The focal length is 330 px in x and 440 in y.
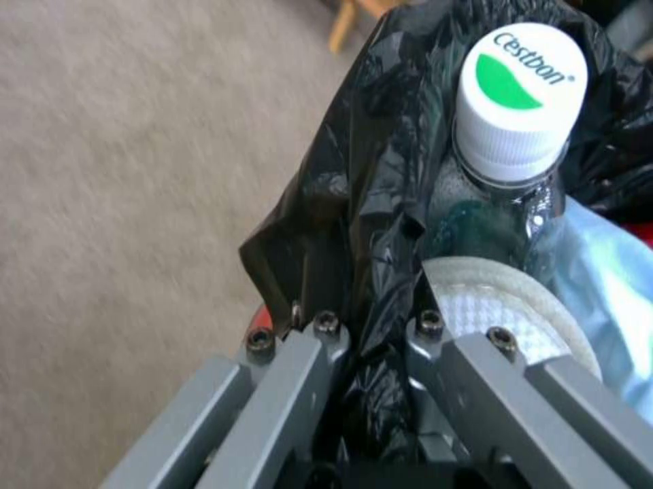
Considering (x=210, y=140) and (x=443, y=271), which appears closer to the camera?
(x=443, y=271)

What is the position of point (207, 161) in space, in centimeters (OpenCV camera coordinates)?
(-22.8, -11.7, 63.2)

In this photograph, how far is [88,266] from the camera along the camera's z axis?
0.470m

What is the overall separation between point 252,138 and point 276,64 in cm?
21.7

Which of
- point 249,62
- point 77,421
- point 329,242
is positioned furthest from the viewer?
point 249,62

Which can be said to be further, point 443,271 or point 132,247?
point 132,247

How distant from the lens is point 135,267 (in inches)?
19.61

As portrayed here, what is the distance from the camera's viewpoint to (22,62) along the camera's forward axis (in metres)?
0.539

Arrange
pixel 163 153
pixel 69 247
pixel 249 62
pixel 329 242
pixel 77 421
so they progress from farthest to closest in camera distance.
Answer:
pixel 249 62 > pixel 163 153 > pixel 69 247 > pixel 77 421 > pixel 329 242

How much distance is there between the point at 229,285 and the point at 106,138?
280 millimetres

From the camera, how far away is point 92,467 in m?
0.390

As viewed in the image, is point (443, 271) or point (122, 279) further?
point (122, 279)

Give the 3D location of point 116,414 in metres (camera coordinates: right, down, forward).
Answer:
(-0.269, 0.165, 0.420)

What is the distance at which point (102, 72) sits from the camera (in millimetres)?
600

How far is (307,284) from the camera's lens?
0.364 feet

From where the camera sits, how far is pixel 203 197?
59.7 centimetres

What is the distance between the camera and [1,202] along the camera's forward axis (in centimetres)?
45.1

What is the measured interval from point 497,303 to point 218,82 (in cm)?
73.3

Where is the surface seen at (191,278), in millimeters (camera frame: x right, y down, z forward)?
(-217, 43, 532)

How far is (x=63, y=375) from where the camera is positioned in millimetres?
410

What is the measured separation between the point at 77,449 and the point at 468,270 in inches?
18.78

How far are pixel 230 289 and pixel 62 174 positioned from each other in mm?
284

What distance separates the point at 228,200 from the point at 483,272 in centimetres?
56.5
